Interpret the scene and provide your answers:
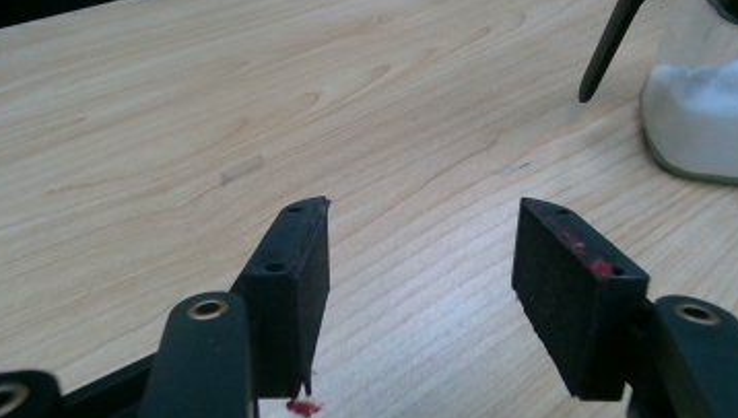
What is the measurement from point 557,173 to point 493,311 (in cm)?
8.1

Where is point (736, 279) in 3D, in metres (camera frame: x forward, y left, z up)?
(0.154, -0.130, -0.025)

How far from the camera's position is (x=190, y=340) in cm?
6.1

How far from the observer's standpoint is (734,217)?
0.570ft

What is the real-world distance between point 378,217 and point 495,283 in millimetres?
55

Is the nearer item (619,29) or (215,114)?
(619,29)

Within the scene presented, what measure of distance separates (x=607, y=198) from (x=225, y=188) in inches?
6.56

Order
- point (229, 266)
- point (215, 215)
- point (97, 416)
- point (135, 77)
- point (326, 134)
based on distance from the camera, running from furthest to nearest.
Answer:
point (135, 77), point (326, 134), point (215, 215), point (229, 266), point (97, 416)

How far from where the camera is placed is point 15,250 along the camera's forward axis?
0.608ft

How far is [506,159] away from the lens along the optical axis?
0.207 metres

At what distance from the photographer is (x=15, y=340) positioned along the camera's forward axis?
155 millimetres

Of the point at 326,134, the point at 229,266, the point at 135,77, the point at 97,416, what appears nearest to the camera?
the point at 97,416

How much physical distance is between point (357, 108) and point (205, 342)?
198 mm

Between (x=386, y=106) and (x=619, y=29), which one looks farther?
(x=386, y=106)

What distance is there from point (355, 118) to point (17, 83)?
222mm

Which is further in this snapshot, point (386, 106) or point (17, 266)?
point (386, 106)

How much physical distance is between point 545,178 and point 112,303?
18.2 centimetres

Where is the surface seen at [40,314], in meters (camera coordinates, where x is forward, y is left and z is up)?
(0.162, 0.119, -0.038)

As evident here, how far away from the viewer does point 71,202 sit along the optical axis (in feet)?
0.667

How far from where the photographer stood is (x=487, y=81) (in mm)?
255

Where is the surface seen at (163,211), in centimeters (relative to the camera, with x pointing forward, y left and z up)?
(19.6, 8.9, -0.1)

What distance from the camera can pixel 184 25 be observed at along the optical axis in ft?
1.093

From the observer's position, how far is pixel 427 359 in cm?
14.1
